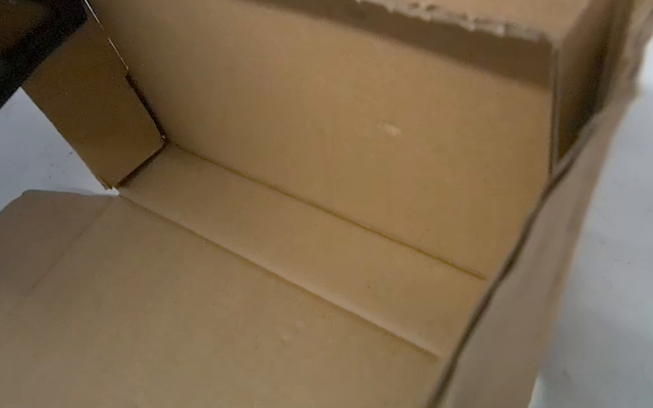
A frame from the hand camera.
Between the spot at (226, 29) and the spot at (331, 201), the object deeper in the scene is the spot at (331, 201).
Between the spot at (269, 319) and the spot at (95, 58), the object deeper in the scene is the spot at (95, 58).
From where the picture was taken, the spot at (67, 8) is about 26.0 centimetres away.
